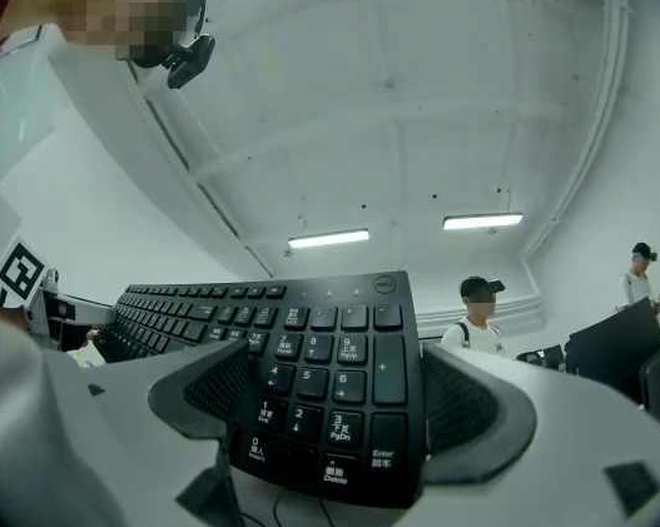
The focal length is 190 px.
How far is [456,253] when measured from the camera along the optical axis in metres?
3.133

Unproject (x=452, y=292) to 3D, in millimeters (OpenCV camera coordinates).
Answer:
(2106, 518, 2915)

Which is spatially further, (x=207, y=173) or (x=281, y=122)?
(x=207, y=173)

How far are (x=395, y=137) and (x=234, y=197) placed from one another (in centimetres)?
257.8

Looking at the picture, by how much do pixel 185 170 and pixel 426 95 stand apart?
3.307 m

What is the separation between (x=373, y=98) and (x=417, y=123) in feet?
1.936

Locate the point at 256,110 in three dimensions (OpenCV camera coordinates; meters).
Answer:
(-0.870, -1.767, 1.729)

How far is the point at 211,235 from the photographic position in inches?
108.30

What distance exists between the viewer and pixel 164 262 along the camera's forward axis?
1893 millimetres

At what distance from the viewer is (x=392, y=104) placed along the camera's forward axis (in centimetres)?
152.1

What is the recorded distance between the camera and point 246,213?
122.65 inches

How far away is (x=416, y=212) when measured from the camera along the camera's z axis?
2614mm

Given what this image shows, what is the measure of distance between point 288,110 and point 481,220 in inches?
106.09

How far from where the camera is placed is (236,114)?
5.762 feet

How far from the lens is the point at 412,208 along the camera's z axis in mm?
2660

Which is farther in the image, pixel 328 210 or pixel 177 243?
pixel 328 210

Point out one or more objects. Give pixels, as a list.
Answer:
- number keys [351, 386]
